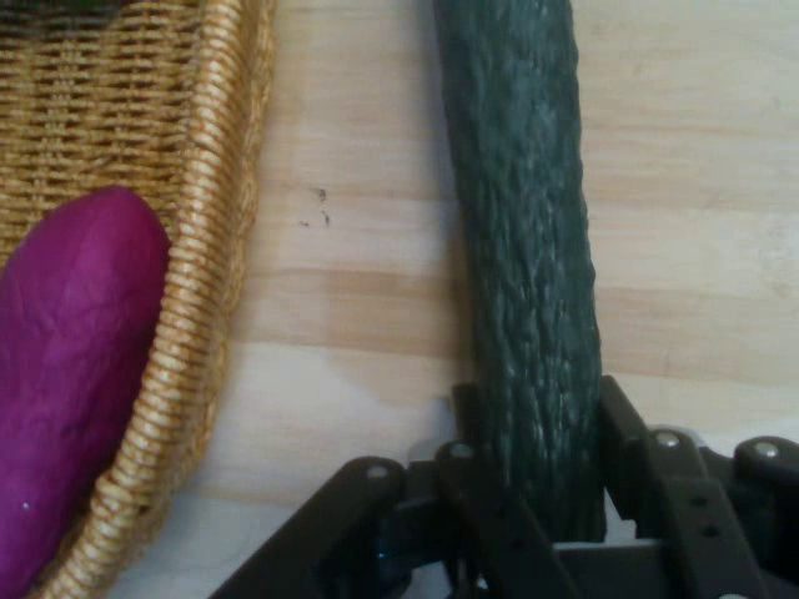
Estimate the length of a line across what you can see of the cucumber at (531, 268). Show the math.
Actual size ≈ 2.8 cm
Endpoints: (470, 275), (592, 263)
Apparent size = sqrt((592 - 470)^2 + (275 - 263)^2) = 123 px
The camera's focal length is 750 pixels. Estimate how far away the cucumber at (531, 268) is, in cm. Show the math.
Depth = focal length * actual size / apparent size = 750 * 2.8 / 123 = 17.1 cm
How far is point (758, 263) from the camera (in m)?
0.209
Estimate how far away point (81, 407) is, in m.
0.185
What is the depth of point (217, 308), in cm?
18.8
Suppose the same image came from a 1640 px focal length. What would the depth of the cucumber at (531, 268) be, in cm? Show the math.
Depth = focal length * actual size / apparent size = 1640 * 2.8 / 123 = 37.3 cm
